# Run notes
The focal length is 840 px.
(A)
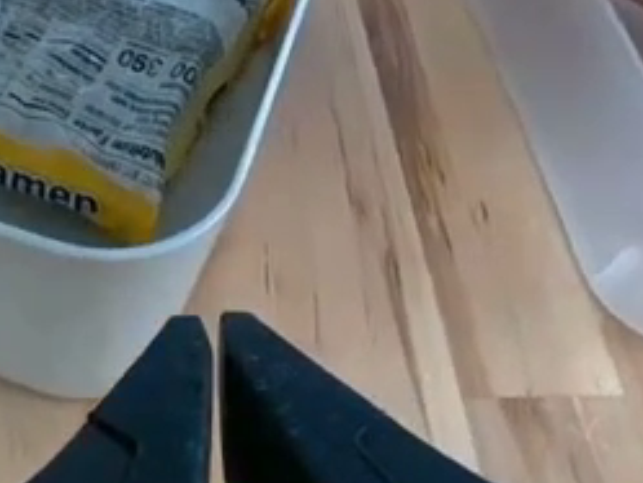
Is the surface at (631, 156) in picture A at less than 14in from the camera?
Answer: yes
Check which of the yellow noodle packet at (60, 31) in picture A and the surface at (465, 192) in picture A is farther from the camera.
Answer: surface at (465, 192) in picture A
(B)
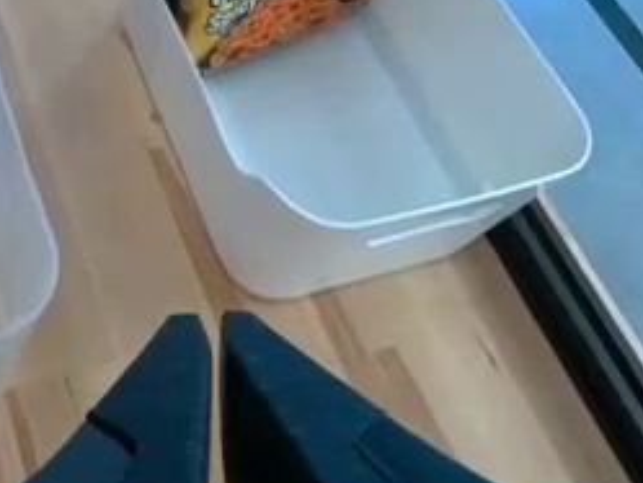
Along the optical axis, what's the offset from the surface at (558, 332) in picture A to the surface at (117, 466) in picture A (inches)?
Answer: -7.0
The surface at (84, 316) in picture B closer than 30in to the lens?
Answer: yes
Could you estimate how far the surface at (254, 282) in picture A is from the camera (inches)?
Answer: 8.9
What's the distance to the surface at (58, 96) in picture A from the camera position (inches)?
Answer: 8.3
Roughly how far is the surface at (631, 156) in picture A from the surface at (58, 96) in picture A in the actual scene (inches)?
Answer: 5.7
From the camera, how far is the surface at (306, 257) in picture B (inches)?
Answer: 12.4
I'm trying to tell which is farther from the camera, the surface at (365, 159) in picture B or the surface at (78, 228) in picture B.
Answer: surface at (365, 159) in picture B
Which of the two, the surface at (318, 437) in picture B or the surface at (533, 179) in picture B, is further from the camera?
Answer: surface at (533, 179) in picture B
